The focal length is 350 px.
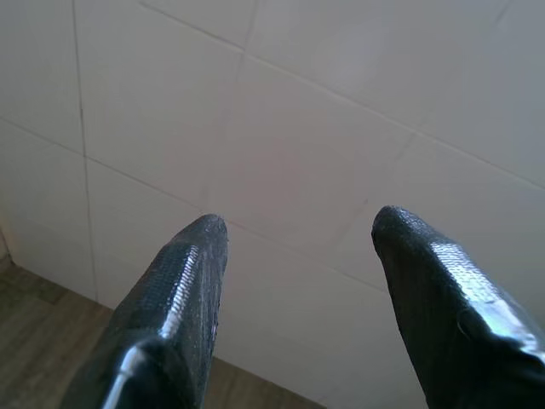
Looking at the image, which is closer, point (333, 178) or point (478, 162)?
point (478, 162)

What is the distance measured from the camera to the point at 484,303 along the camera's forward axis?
58 mm

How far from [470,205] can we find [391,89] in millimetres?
162

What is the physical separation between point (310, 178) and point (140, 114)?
228mm

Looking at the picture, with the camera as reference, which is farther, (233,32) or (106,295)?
(106,295)

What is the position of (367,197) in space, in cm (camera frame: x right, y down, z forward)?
(11.1, -0.3, 40.9)

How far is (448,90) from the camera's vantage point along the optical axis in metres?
0.311

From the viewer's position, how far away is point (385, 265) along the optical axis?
9.4 cm

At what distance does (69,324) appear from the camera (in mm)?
830

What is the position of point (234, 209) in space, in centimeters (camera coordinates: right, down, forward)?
(-5.5, 1.3, 48.7)

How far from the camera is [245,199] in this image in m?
0.469

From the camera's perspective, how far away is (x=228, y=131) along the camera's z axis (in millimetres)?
409

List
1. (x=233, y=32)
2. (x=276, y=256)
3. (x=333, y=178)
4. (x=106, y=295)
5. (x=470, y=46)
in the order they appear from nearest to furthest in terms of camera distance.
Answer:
(x=470, y=46) → (x=233, y=32) → (x=333, y=178) → (x=276, y=256) → (x=106, y=295)

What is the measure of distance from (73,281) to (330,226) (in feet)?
2.345

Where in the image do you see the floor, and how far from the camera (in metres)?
(35, 316), 0.822 metres

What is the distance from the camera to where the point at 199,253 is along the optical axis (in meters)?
0.071

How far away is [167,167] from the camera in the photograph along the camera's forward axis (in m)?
0.476

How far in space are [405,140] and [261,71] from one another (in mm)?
163
